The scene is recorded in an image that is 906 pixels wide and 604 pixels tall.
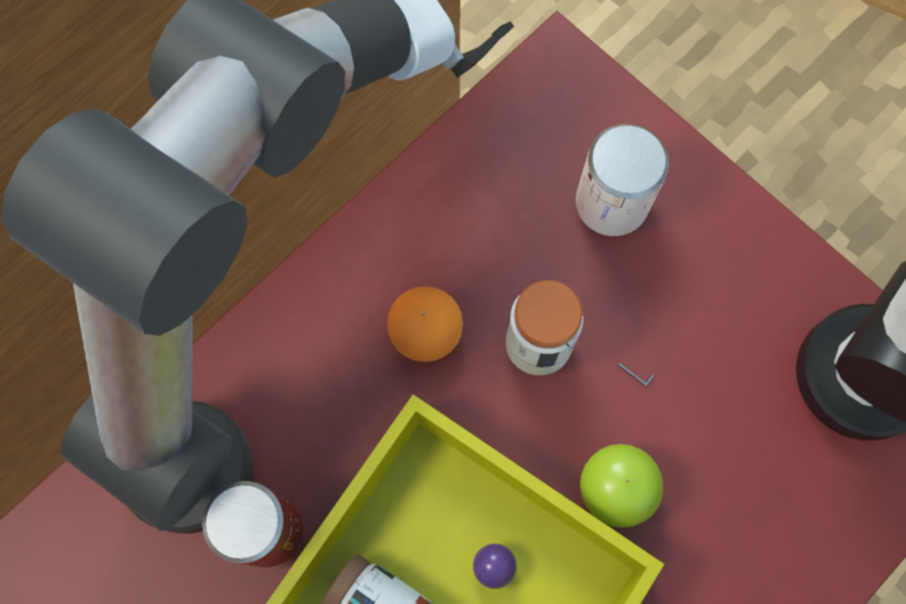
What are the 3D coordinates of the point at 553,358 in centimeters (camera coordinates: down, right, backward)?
(5.0, 9.0, -93.4)

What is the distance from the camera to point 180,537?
96.9 centimetres

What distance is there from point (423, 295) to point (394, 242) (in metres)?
0.101

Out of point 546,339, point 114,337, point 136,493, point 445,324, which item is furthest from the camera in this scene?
point 445,324

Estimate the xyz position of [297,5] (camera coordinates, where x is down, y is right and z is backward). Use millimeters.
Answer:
(-292, -153, -1029)

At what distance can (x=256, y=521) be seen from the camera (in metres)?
0.853

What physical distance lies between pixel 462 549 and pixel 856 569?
361 mm

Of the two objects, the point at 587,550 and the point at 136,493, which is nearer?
the point at 136,493

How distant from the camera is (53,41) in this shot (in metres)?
0.799

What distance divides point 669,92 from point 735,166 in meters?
0.809

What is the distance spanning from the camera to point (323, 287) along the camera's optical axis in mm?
1035

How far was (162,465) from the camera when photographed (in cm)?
80.3

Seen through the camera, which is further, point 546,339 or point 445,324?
point 445,324

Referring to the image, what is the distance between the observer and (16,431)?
124.8 centimetres

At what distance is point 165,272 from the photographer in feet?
1.836

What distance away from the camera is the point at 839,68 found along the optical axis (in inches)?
72.84

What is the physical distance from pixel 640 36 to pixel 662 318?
3.233 feet
